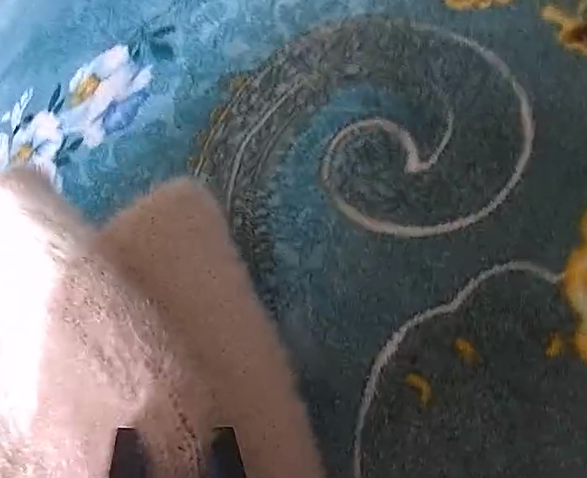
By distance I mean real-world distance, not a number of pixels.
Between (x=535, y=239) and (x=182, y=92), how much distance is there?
0.187 meters

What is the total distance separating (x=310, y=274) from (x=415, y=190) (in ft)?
0.156

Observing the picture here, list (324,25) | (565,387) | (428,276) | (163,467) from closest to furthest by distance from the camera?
(163,467) < (565,387) < (428,276) < (324,25)

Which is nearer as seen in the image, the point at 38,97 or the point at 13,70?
the point at 38,97

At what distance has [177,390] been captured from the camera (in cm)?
10.6

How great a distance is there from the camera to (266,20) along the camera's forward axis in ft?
0.804

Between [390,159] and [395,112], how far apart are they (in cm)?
2.0

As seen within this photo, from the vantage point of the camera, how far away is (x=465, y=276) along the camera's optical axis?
0.510 feet

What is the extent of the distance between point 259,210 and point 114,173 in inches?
4.14

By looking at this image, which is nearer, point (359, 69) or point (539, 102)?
point (539, 102)

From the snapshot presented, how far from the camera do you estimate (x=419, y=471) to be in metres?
0.139

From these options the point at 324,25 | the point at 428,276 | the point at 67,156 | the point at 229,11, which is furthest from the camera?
the point at 67,156

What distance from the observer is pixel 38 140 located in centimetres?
33.3

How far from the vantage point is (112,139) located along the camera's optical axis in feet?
0.908

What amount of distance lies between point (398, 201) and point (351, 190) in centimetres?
1.9

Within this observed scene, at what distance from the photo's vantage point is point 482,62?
0.582 ft

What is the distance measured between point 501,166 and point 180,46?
0.192 meters

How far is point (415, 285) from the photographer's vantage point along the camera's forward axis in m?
0.163

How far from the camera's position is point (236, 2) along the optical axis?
0.863 ft

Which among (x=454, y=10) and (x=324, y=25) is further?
(x=324, y=25)

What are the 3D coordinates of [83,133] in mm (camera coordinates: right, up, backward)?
(-128, 69, -299)

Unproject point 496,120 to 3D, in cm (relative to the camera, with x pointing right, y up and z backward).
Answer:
(7.2, 4.2, -16.7)

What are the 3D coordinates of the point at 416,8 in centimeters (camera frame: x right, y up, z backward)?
(5.7, 9.8, -20.1)
